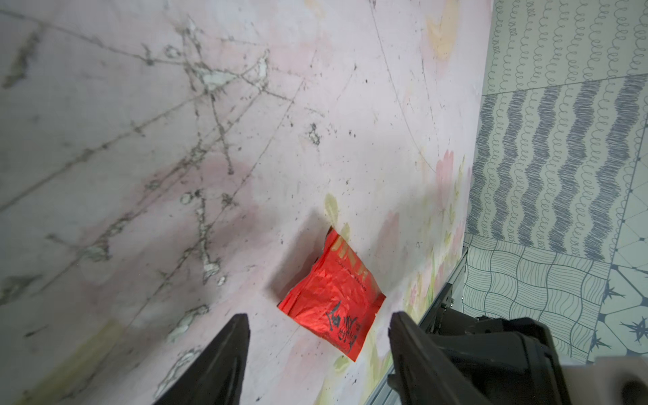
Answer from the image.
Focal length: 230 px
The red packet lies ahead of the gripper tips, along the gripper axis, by 0.037 m.
